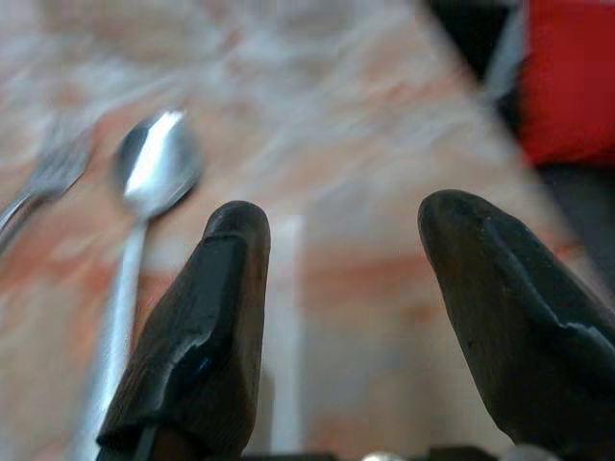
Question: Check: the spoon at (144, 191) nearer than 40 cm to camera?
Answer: Yes

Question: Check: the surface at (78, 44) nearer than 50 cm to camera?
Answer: Yes

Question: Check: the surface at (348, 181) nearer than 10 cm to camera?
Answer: No

